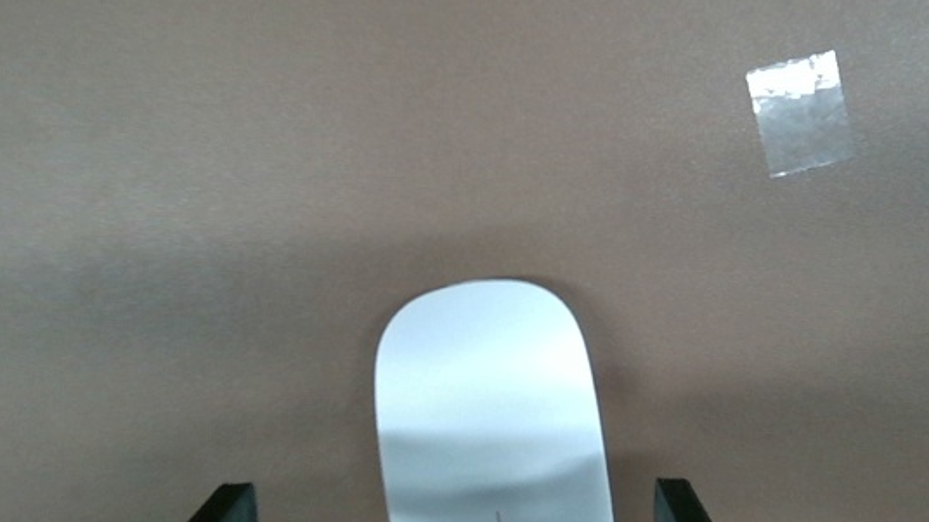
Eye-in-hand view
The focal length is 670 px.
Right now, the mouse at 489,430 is 2 centimetres from the gripper tips.
